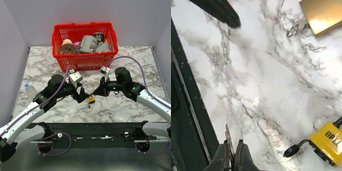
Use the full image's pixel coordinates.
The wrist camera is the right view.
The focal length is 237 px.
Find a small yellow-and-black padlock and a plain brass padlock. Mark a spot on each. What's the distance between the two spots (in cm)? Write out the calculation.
Small yellow-and-black padlock: pixel (335, 141), depth ≈ 28.1 cm
Plain brass padlock: pixel (324, 9), depth ≈ 33.5 cm
Offset in the image plane ≈ 18.3 cm
Depth offset = 33.5 - 28.1 = 5.4 cm
Straight-line distance = sqrt(offset in the image plane^2 + depth offset^2) = sqrt(18.3^2 + 5.4^2) = 19.1 cm
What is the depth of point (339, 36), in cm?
33.1
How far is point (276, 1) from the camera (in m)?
0.395
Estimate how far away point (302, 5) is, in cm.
35.3
